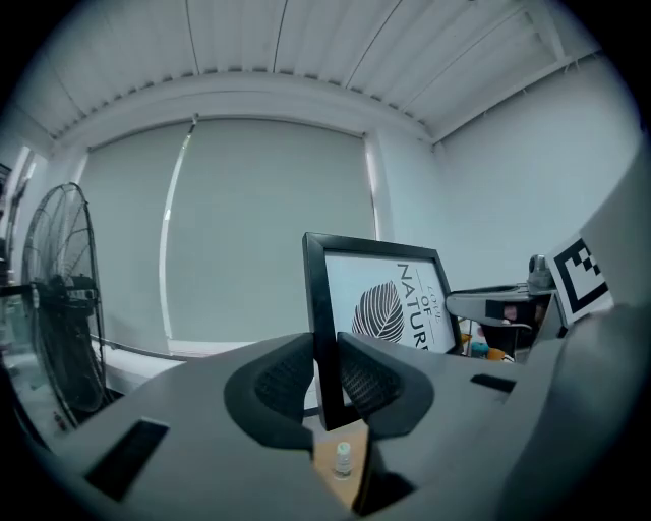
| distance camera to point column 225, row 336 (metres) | 1.04 |
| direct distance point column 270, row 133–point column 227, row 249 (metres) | 1.25 |
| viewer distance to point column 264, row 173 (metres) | 1.25 |
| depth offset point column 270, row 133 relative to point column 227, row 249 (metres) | 0.17 |
